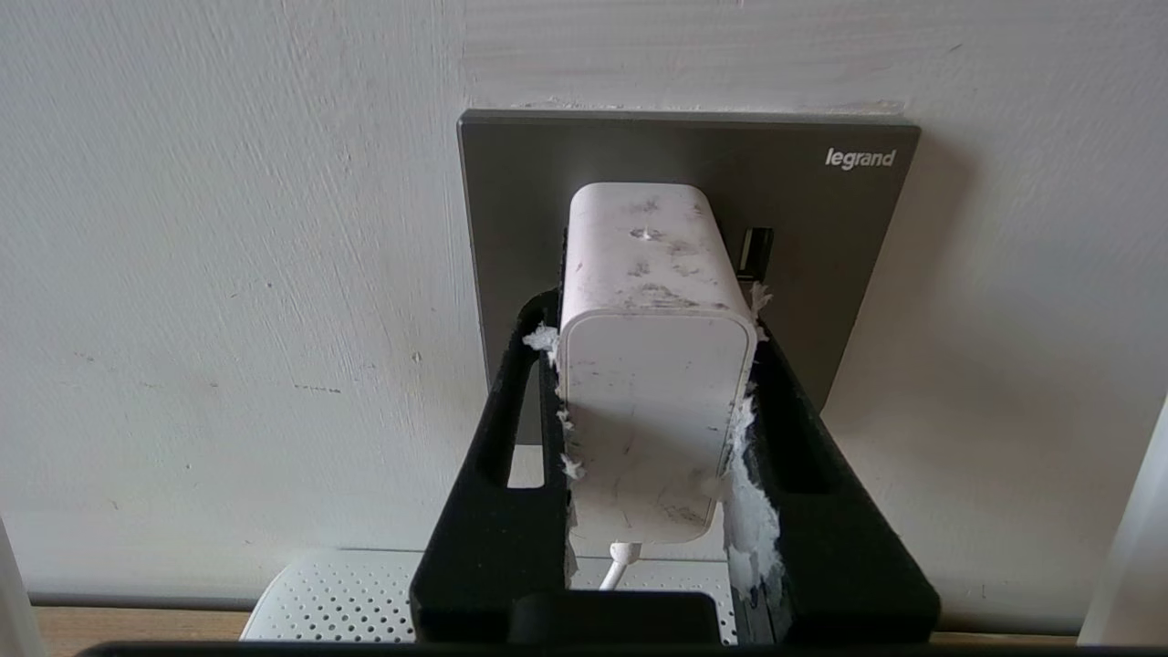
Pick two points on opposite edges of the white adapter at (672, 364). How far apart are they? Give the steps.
True size ≈ 3.0 cm
Endpoints: (557, 354), (748, 371)
Size in the image = √((748 - 557)² + (371 - 354)²) = 192 px
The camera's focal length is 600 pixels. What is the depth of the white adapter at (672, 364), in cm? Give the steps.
Distance from the camera = focal length × true size / size in the image = 600 × 3.0 / 192 = 9.4 cm
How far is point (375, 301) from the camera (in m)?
0.14
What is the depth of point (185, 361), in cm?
15.8
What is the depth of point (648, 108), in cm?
11.6
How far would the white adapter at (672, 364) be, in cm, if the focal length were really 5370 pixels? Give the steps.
Distance from the camera = focal length × true size / size in the image = 5370 × 3.0 / 192 = 83.9 cm
